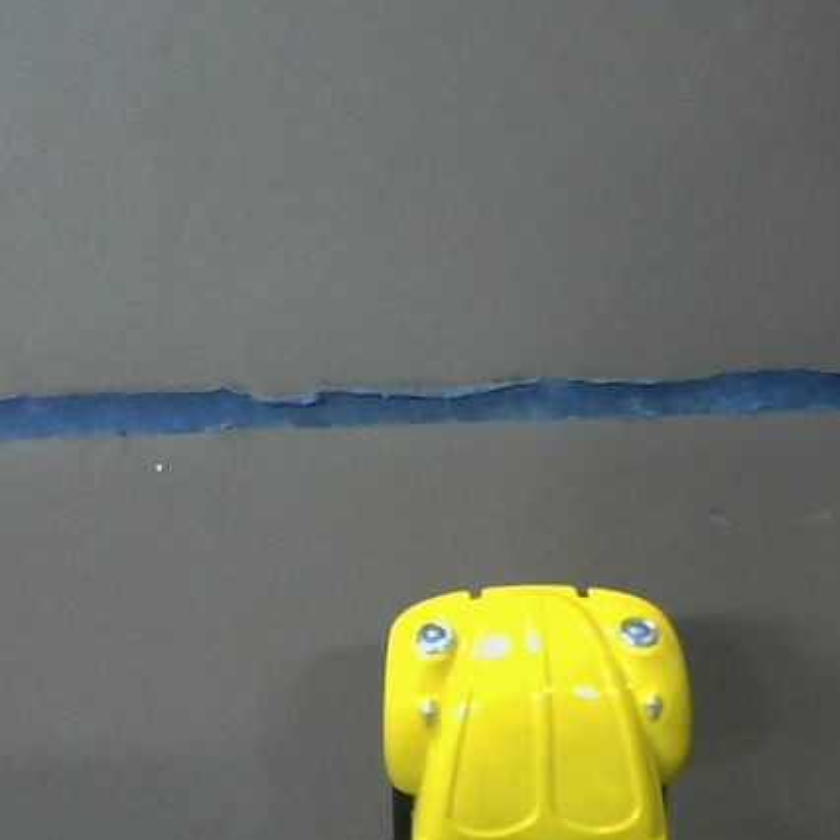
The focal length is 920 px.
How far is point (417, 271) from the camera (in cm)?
20.1
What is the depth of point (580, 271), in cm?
20.3
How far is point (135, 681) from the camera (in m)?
0.201
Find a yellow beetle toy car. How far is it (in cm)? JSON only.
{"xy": [537, 718], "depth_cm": 13.5}
